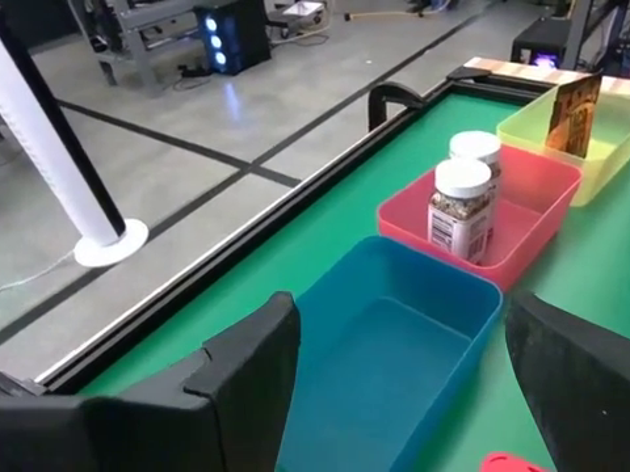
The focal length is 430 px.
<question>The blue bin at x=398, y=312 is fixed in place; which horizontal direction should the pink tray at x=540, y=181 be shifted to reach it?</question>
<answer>left</answer>
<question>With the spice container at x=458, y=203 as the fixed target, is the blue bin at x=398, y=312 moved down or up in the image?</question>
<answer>up</answer>
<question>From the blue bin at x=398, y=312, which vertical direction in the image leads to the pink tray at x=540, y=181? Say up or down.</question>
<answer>up</answer>
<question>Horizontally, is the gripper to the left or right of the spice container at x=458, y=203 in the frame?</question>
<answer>left</answer>
